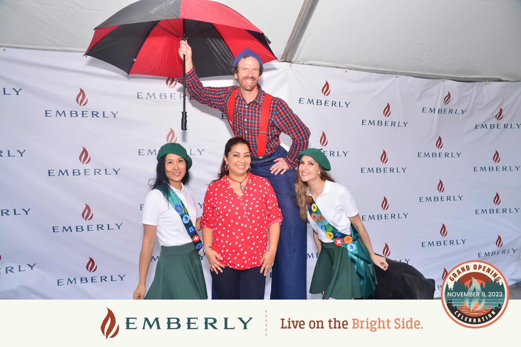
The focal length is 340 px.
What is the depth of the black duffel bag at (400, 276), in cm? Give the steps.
Opposite edges: (376, 279), (434, 279)
Actual size ≈ 37.2 cm
Size in the image = 434 − 376 = 58 px
Distance = focal length × actual size / size in the image = 340 × 37.2 / 58 = 218.1 cm
